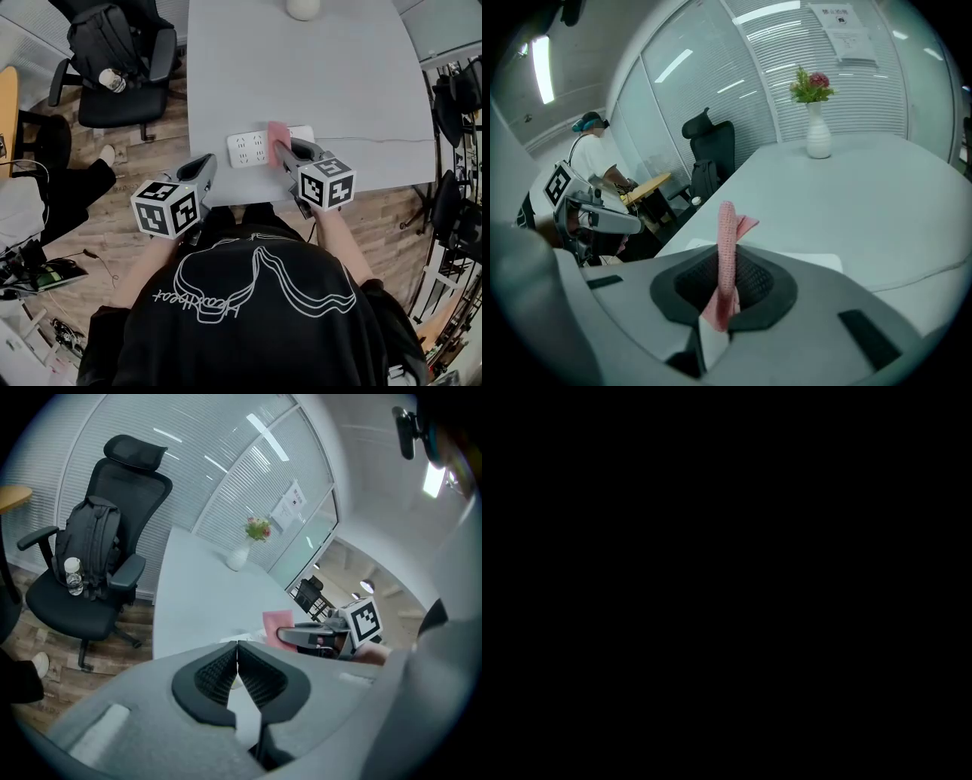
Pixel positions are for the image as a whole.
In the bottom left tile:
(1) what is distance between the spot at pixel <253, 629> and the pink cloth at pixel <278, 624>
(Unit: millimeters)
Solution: ~111 mm
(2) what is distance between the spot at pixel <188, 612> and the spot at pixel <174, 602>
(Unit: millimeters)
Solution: ~38 mm
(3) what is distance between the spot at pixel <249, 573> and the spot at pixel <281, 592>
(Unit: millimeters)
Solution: ~339 mm
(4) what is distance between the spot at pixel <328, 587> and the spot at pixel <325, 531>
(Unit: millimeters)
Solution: ~3092 mm
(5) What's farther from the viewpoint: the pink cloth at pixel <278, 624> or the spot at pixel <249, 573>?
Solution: the spot at pixel <249, 573>
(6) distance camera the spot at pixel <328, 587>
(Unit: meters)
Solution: ~3.927 m
